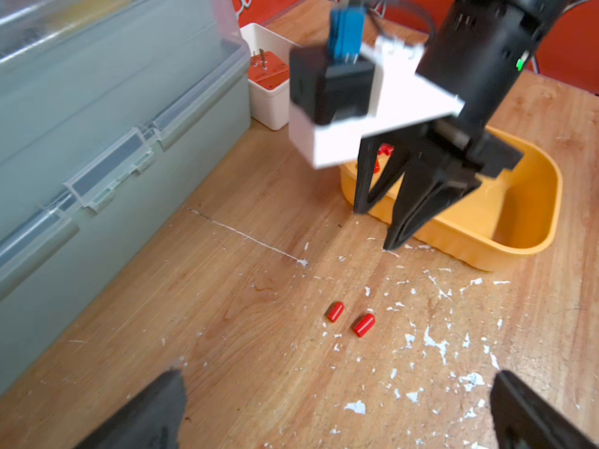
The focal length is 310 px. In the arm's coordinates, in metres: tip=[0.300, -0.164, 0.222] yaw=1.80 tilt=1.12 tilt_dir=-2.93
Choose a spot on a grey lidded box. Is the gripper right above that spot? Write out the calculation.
Grey lidded box: at (30, 158)
Where the gripper would land: (326, 433)
Error right in the picture ≈ -0.216 m
Error up in the picture ≈ 0.145 m
Picture right, in the arm's axes = (cos(yaw), sin(yaw)) = (cos(1.80), sin(1.80)) = (-0.227, 0.974)
Picture up, in the arm's axes = (-sin(yaw), cos(yaw)) = (-0.974, -0.227)
Move = error right × picture right + error up × picture up = -0.216 × (-0.227, 0.974) + 0.145 × (-0.974, -0.227) = (-0.092, -0.243) m
Goal = tip + move = (0.300, -0.164) + (-0.092, -0.243) = (0.208, -0.407) m
Length of the move = √((-0.092)² + (-0.243)²) = 0.260 m
Lined up (within 0.02 m)? 0.260 ≥ 0.02, so no
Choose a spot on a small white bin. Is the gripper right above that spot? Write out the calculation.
Small white bin: at (269, 101)
Where the gripper would land: (326, 433)
Error right in the picture ≈ -0.078 m
Error up in the picture ≈ 0.339 m
Picture right, in the arm's axes = (cos(yaw), sin(yaw)) = (cos(1.80), sin(1.80)) = (-0.227, 0.974)
Picture up, in the arm's axes = (-sin(yaw), cos(yaw)) = (-0.974, -0.227)
Move = error right × picture right + error up × picture up = -0.078 × (-0.227, 0.974) + 0.339 × (-0.974, -0.227) = (-0.312, -0.153) m
Goal = tip + move = (0.300, -0.164) + (-0.312, -0.153) = (-0.012, -0.317) m
Length of the move = √((-0.312)² + (-0.153)²) = 0.347 m
Lined up (within 0.02 m)? 0.347 ≥ 0.02, so no
